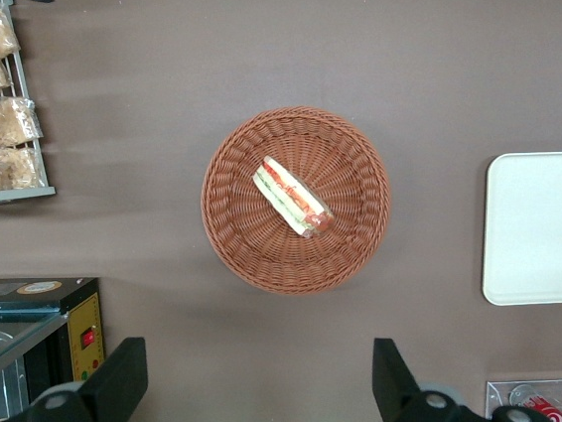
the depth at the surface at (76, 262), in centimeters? ~64.0 cm
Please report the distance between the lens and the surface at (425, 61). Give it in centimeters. ~59.3 cm
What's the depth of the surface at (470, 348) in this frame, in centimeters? ~65.5 cm
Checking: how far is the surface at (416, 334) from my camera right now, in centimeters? ~65.2 cm
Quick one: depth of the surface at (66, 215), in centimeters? ~62.9 cm
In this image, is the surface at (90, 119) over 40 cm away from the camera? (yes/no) yes
